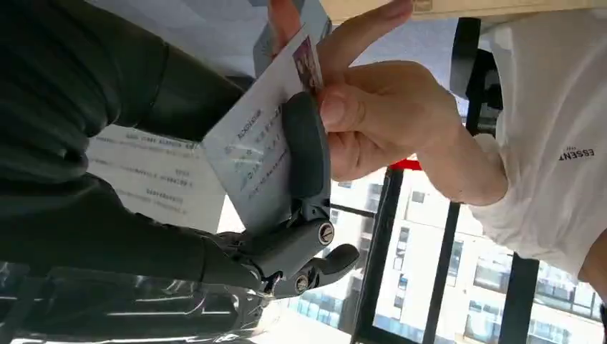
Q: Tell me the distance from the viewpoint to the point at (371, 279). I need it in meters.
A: 3.036
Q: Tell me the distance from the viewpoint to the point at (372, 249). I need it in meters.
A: 3.098
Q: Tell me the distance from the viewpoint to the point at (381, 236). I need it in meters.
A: 3.105
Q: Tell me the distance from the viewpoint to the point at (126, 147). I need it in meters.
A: 3.699
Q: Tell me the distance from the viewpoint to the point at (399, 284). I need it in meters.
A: 2.970
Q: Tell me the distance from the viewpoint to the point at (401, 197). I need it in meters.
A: 3.152
